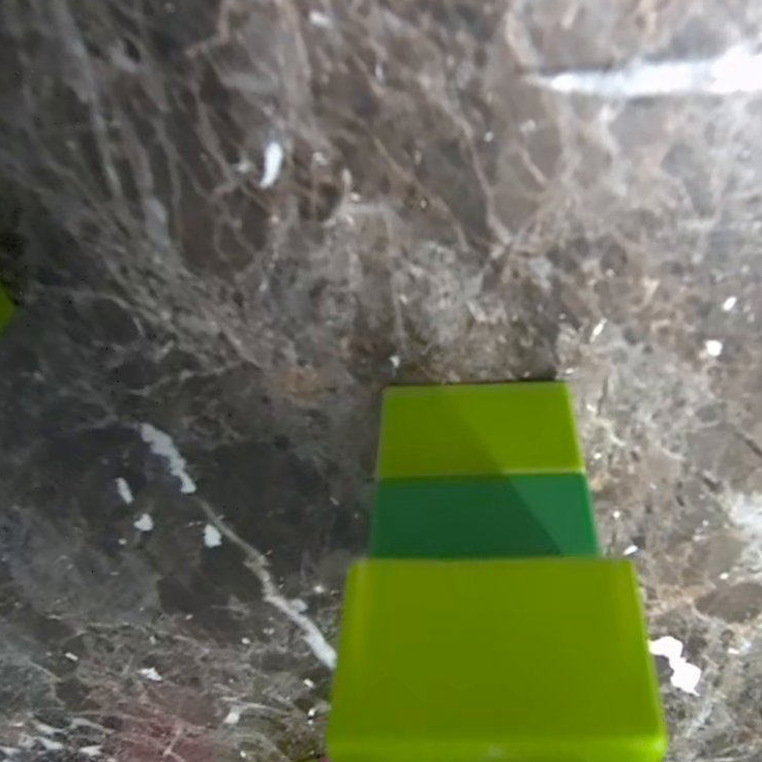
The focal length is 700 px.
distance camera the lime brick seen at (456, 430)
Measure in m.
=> 0.111 meters
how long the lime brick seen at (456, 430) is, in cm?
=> 3.1 centimeters
